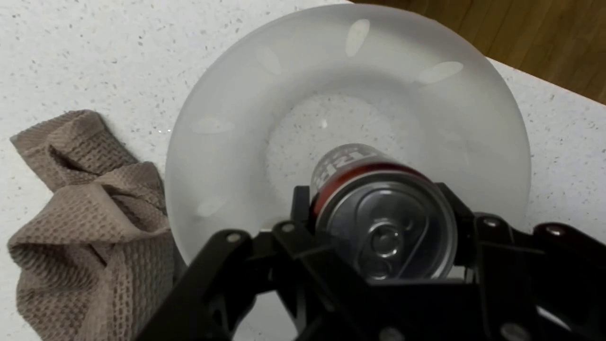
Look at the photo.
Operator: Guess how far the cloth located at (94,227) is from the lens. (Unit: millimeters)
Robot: roughly 215 millimeters
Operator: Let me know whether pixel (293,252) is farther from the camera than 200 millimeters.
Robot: nope
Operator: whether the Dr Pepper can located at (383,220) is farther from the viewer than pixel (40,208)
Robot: nope
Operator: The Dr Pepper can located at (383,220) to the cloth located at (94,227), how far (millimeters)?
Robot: roughly 178 millimeters
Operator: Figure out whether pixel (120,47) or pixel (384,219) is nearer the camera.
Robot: pixel (384,219)
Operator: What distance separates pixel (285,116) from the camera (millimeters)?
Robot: roughly 266 millimeters
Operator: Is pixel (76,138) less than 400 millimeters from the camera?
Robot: yep
